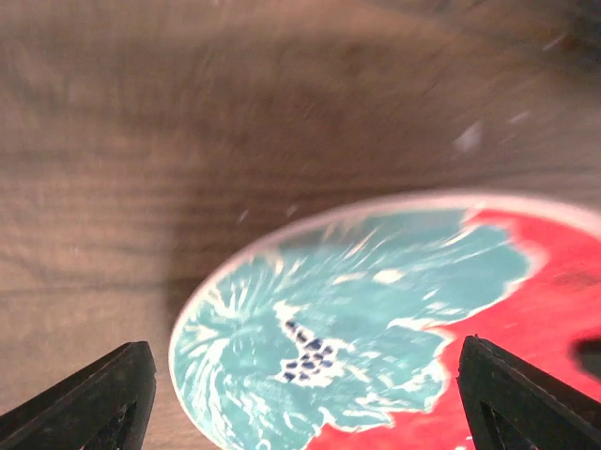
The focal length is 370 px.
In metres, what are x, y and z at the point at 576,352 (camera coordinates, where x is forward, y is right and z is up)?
(0.156, 0.117, -0.053)

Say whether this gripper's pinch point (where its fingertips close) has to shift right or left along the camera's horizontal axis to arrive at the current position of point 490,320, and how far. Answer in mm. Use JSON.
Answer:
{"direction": "right", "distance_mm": 81}

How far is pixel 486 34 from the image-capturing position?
219 millimetres

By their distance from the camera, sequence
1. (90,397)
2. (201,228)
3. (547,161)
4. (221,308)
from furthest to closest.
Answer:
1. (547,161)
2. (201,228)
3. (221,308)
4. (90,397)

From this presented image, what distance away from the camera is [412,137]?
0.214 metres

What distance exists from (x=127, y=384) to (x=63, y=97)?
132 millimetres

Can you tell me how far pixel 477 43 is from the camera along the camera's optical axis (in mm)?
218

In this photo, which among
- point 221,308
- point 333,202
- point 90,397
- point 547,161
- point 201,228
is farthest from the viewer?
point 547,161

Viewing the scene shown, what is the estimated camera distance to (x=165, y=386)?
0.191 m

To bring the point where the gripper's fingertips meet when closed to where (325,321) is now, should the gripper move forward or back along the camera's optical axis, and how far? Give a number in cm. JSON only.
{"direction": "forward", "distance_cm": 6.9}

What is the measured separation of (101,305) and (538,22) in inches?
11.86

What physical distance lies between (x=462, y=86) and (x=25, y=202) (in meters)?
0.236

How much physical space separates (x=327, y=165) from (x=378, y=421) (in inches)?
5.80

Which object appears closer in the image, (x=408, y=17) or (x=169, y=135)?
(x=169, y=135)

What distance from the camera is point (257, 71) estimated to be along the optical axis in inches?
7.05

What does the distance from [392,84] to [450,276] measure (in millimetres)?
115

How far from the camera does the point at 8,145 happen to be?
5.95 inches

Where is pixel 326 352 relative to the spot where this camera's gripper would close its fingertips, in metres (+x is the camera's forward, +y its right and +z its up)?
(0.082, 0.010, -0.025)

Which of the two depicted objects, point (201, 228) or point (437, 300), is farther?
point (201, 228)

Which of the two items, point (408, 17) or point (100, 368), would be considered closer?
point (100, 368)

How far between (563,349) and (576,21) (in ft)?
0.706

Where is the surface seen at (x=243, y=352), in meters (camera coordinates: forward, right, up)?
(0.172, -0.028, -0.058)

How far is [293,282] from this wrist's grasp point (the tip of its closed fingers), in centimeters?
5.8

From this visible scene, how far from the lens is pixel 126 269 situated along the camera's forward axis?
17.5 cm

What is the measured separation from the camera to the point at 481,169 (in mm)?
235

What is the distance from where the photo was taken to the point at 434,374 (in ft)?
0.604

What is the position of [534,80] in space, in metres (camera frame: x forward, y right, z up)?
(0.237, 0.150, 0.097)
